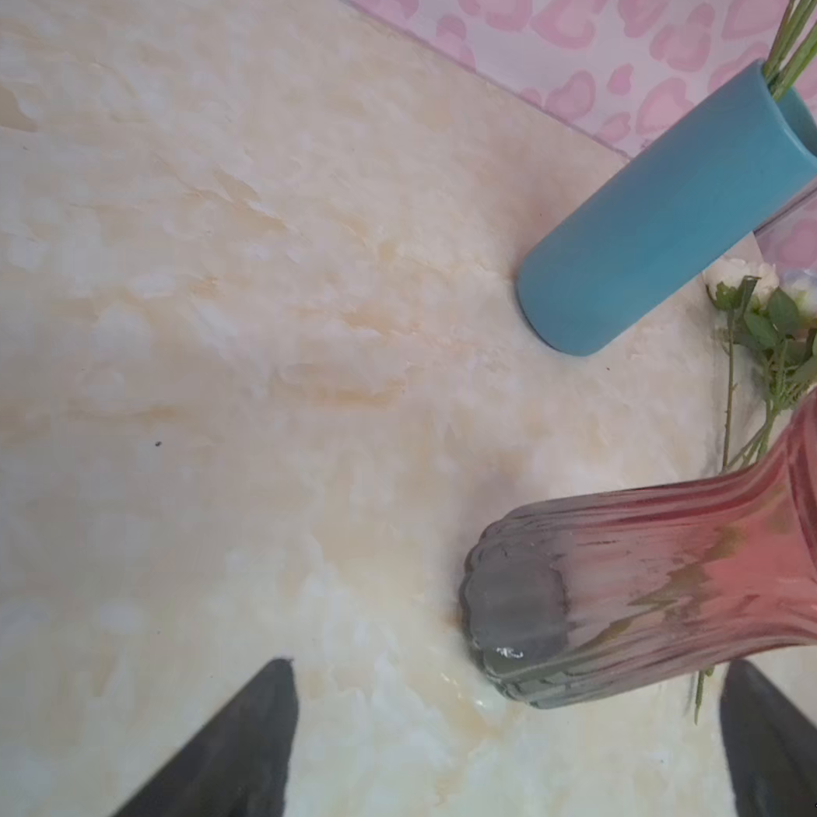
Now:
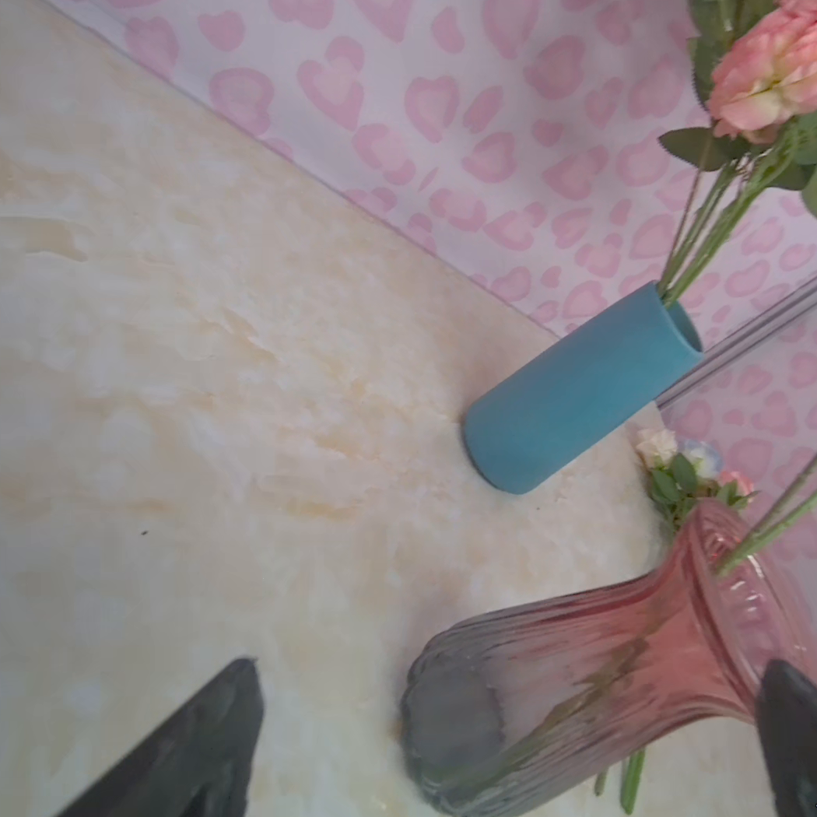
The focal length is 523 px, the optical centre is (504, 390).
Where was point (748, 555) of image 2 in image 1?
out of view
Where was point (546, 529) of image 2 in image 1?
[618, 391]
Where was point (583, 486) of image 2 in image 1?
[662, 338]
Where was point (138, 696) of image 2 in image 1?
[176, 612]
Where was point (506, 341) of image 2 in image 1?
[566, 172]
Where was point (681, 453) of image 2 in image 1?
[780, 288]
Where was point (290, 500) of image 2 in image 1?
[319, 390]
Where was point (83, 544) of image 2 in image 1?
[92, 462]
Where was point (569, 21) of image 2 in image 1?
out of view
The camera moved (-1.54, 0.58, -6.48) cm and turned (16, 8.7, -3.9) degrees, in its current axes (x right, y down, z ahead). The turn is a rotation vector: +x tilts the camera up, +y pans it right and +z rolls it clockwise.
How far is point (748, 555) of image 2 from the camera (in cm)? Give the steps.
In image 1: out of view, so can't triangulate
Depth ≈ 26.6 cm
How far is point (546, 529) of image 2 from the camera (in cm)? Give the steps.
In image 1: (618, 391)
Lens distortion: small, but non-square pixels can throw off triangulation
Depth ≈ 52.3 cm
